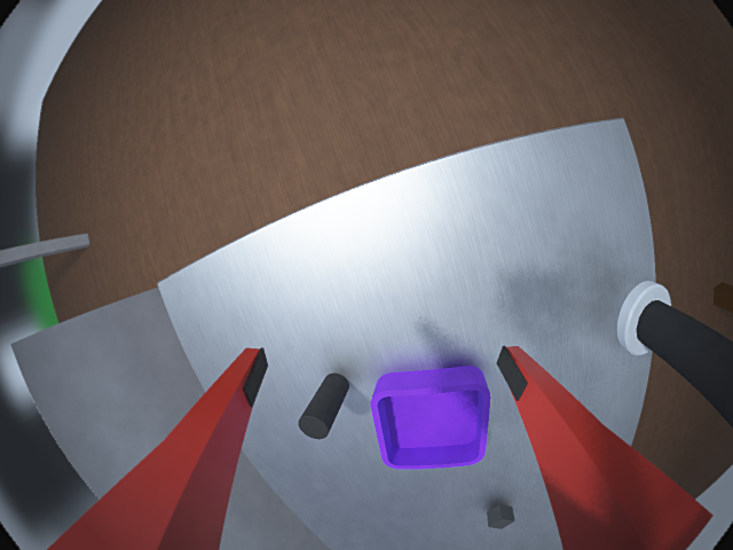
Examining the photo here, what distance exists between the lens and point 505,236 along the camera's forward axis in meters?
0.236

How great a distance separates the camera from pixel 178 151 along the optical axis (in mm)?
1037

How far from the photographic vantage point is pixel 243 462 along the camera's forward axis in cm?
53.5

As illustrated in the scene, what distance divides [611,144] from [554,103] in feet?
2.718

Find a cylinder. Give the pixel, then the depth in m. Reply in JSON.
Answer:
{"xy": [324, 407], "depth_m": 0.243}

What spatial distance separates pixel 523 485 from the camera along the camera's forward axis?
0.961ft

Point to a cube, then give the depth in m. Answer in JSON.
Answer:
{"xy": [501, 517], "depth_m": 0.283}

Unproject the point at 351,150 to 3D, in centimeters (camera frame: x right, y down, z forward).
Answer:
(-5.4, -43.5, 89.5)

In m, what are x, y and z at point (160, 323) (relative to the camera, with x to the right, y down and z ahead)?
(-0.443, 0.105, 0.471)

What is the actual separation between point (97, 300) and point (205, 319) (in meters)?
2.289

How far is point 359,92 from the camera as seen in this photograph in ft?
2.759

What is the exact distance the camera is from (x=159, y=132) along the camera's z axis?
3.409 ft

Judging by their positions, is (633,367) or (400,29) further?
(400,29)

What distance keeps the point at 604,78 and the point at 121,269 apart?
2.775 meters

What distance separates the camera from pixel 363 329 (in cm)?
28.4

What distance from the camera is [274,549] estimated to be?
1.473ft

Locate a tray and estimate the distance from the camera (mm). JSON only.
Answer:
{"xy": [432, 417], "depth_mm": 289}

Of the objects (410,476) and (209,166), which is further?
(209,166)

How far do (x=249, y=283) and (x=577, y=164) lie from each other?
38.3 cm

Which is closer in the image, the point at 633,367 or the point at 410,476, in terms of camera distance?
the point at 633,367
